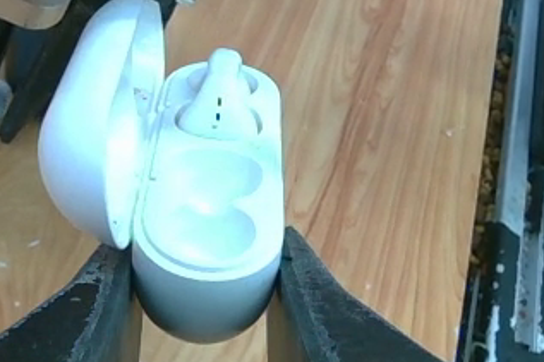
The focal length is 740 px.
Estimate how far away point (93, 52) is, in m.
0.121
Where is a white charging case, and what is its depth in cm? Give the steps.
Location: (169, 191)
Edge pixels: (54, 97), (281, 246)
Size in the image = √((281 − 54)² + (246 − 97)²) = 272 px
Actual size ≈ 4.1 cm
Distance from the camera = focal length × actual size ÷ size in the image = 740 × 4.1 ÷ 272 = 11.2 cm
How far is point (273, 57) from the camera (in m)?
0.368
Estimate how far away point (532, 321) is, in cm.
30.2
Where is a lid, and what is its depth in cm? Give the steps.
Location: (103, 103)
Edge pixels: (50, 106), (151, 126)
Size in the image = √((151 − 50)² + (126 − 106)²) = 103 px
Actual size ≈ 1.6 cm
Distance from the camera = focal length × actual size ÷ size in the image = 740 × 1.6 ÷ 103 = 11.5 cm
